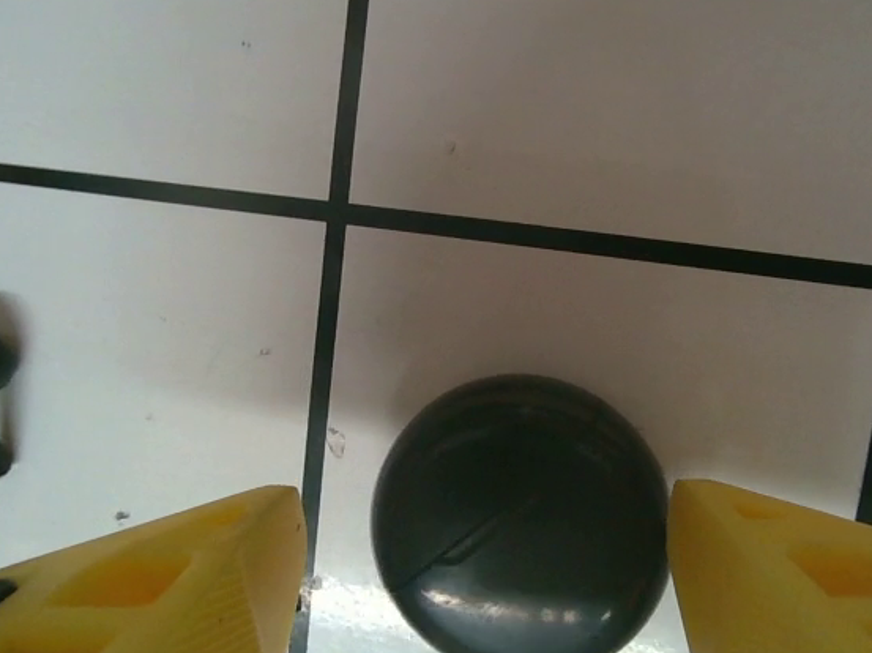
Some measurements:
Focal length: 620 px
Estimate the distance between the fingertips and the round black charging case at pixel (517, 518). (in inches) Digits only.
0.3
